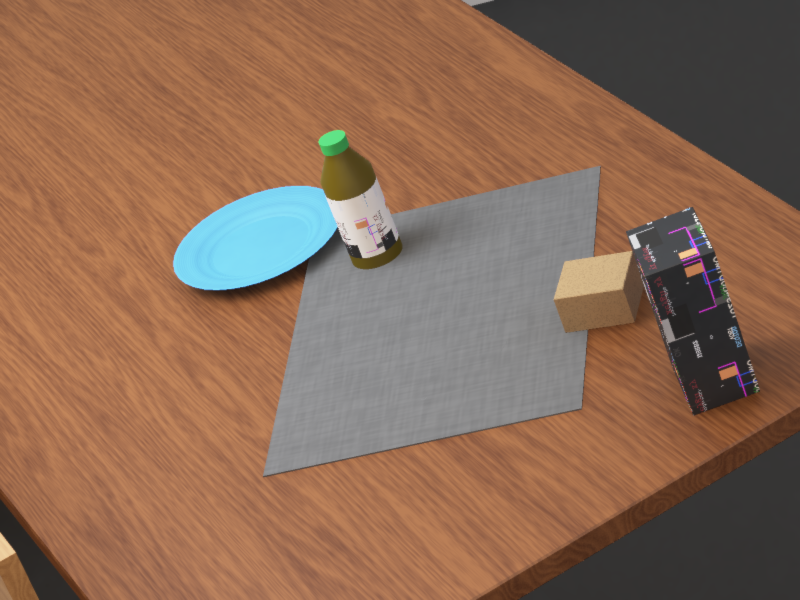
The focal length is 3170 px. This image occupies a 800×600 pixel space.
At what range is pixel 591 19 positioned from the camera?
577.6 centimetres

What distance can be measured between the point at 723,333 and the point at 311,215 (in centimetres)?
72.0

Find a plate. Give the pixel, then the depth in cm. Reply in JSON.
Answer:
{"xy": [255, 238], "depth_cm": 356.7}

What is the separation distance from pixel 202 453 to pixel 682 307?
568 mm

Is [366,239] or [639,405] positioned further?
[366,239]

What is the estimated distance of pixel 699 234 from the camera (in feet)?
9.723

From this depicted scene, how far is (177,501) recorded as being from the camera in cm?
318.7

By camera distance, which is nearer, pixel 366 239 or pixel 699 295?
pixel 699 295

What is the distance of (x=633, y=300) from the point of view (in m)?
3.188

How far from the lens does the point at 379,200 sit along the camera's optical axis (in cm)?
340.9

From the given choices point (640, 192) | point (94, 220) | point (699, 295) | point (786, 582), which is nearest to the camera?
point (699, 295)

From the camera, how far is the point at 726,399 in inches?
118.71

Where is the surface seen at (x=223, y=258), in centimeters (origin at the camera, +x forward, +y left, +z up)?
(355.3, 19.8, 4.7)

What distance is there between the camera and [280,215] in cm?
359.2

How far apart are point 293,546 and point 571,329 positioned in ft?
1.232

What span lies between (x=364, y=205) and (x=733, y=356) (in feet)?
1.832

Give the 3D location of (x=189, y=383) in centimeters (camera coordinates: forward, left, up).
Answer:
(336.7, 22.4, -8.9)

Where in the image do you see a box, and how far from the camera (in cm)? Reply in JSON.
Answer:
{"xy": [599, 292], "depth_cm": 316.9}

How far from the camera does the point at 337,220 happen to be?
3.418 meters
